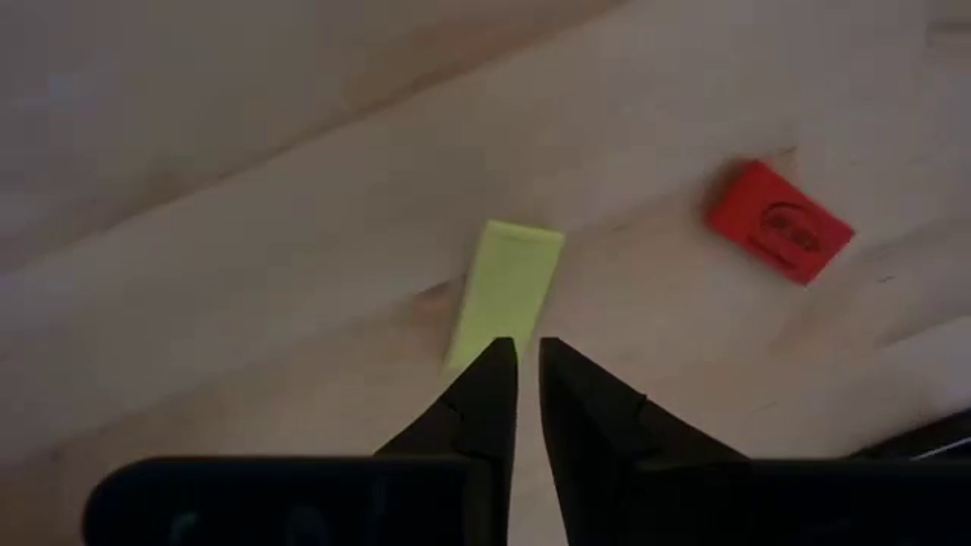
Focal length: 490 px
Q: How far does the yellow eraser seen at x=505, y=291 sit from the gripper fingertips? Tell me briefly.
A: From the end effector fingertips to the yellow eraser seen at x=505, y=291 it is 35 millimeters.
